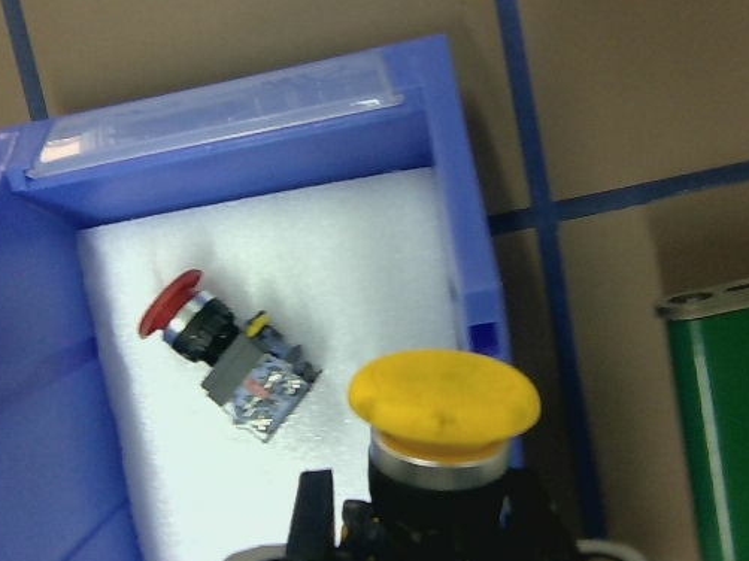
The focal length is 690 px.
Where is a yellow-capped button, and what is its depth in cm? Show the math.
Pixel: (437, 402)
Endpoints: (351, 405), (539, 405)
Size in the image = 539 − 351 = 188 px
Real size ≈ 3.9 cm
Distance = focal length × real size / size in the image = 690 × 3.9 / 188 = 14.3 cm
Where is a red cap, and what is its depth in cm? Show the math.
Pixel: (172, 299)
Endpoints: (141, 334), (198, 270)
Size in the image = √((198 − 141)² + (334 − 270)²) = 86 px
Real size ≈ 3.7 cm
Distance = focal length × real size / size in the image = 690 × 3.7 / 86 = 29.7 cm
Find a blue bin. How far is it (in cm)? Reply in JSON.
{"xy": [3, 421], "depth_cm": 26.4}
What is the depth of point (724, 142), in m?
0.33
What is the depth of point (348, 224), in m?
0.32
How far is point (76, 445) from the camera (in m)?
0.31
